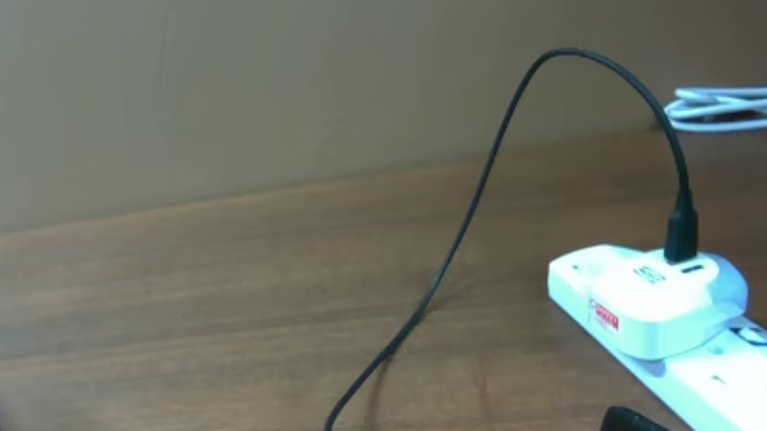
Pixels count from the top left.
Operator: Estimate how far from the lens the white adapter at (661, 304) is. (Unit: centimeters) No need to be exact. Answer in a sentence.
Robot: Relative to the camera, the white adapter at (661, 304) sits at a depth of 29 centimeters.
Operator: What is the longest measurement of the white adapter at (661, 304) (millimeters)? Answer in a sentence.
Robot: The longest side of the white adapter at (661, 304) is approximately 102 millimeters.
